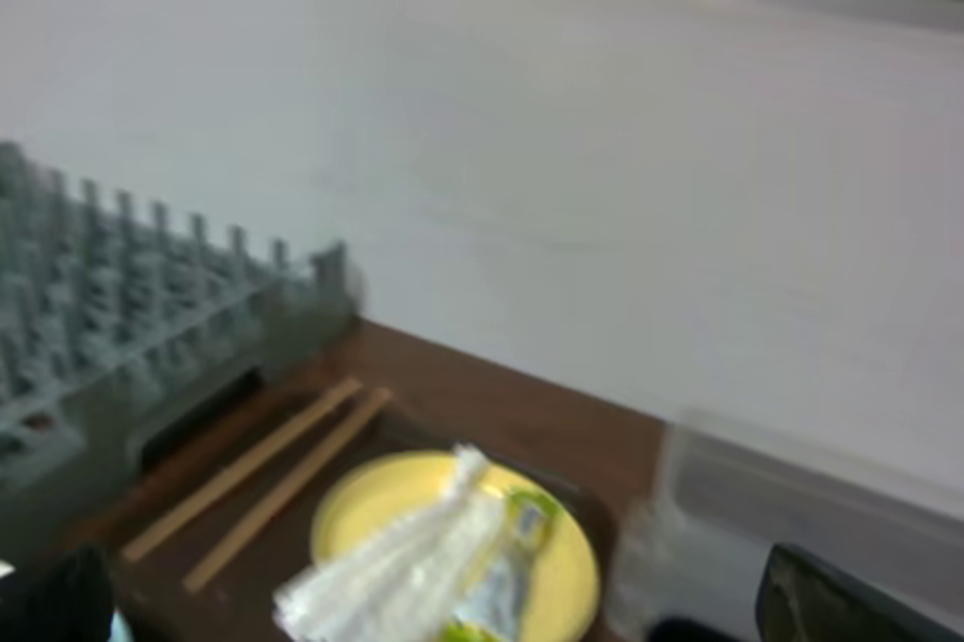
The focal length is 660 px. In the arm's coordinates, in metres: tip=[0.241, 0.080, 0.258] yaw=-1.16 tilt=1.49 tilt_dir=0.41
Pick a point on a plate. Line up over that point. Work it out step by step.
Plate: pixel (556, 586)
Where the gripper would land: below the image
Offset right in the image: about 0.103 m
Offset up in the image: about 0.234 m
Image right, in the arm's axes = (cos(yaw), sin(yaw)) = (cos(-1.16), sin(-1.16)) = (0.399, -0.917)
Image up, in the arm's axes = (-sin(yaw), cos(yaw)) = (0.917, 0.399)
Move = offset right * image right + offset up * image up = 0.103 * (0.399, -0.917) + 0.234 * (0.917, 0.399) = (0.256, -0.001) m
Goal = tip + move = (0.241, 0.080) + (0.256, -0.001) = (0.497, 0.079) m
Length of the move = sqrt(0.256^2 + (-0.001)^2) = 0.256 m
Already lined up (within 0.02 m)? 0.256 >= 0.02, so no
